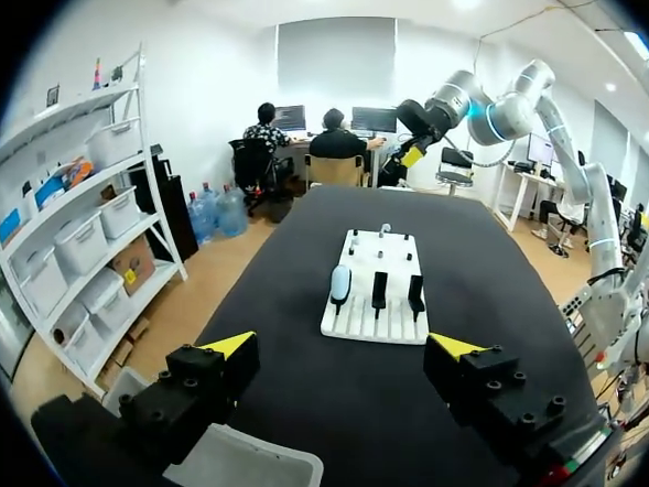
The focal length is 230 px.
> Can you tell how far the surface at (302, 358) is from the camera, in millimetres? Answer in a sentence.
From where the picture was taken, the surface at (302, 358) is about 284 millimetres away.
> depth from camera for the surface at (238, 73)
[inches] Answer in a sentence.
The depth of the surface at (238, 73) is 85.8 inches.
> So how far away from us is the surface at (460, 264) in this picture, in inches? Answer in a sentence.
From where the picture was taken, the surface at (460, 264) is about 17.2 inches away.
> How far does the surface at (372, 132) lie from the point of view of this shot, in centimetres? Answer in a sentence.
Looking through the camera, the surface at (372, 132) is about 253.4 centimetres away.
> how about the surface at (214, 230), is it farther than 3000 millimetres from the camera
No.
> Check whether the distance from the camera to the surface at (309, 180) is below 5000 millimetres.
Yes.
